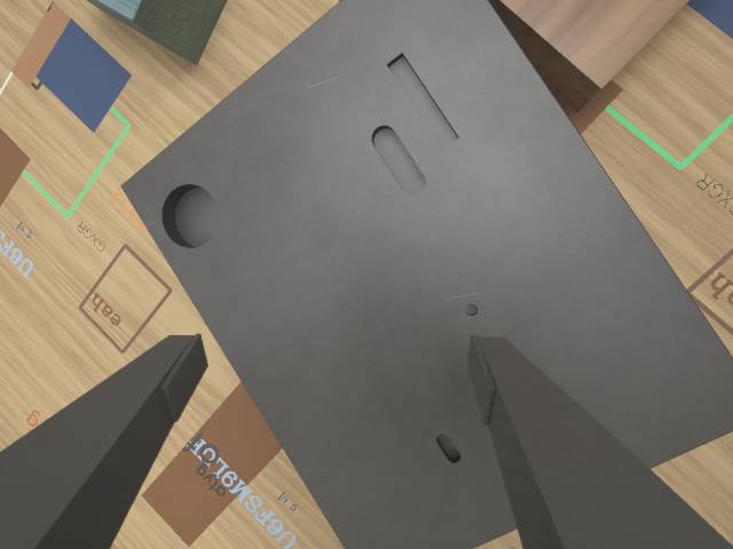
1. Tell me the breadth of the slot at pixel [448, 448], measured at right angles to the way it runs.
About 0.005 metres
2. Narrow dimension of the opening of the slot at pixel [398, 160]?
About 0.009 metres
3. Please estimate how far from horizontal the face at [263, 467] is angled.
About 0 degrees
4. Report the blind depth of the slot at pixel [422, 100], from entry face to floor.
About 0.003 metres
